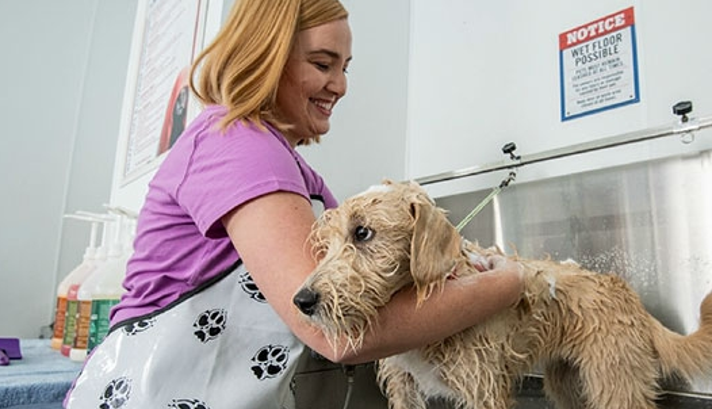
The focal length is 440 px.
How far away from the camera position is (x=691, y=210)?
1.00 meters

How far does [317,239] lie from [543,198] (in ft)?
2.91

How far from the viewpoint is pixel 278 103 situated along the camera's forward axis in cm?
74

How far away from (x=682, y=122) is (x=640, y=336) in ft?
1.60

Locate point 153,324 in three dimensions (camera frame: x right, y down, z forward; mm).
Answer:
(-256, 152, 557)

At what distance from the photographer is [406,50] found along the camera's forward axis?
187 cm

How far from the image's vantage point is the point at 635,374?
33.7 inches

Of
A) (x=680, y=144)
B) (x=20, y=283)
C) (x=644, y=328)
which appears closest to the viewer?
(x=644, y=328)

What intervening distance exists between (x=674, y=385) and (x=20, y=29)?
3.18 metres

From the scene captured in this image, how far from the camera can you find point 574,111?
51.3 inches

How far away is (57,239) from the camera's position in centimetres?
243

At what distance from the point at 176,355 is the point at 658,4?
4.68ft

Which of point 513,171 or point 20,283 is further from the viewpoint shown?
point 20,283

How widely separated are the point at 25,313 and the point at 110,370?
2.26 m

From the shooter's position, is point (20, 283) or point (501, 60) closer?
point (501, 60)

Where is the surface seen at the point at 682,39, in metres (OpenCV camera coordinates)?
(0.85, -0.43, 1.14)

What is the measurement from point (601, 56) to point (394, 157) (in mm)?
768

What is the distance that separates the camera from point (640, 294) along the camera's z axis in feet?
3.44

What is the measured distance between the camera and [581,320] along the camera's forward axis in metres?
0.87

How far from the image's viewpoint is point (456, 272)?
0.65 meters

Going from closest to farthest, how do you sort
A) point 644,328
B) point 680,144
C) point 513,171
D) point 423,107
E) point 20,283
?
1. point 644,328
2. point 680,144
3. point 513,171
4. point 423,107
5. point 20,283

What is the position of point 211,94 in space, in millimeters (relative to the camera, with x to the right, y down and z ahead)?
(-232, -178, 717)
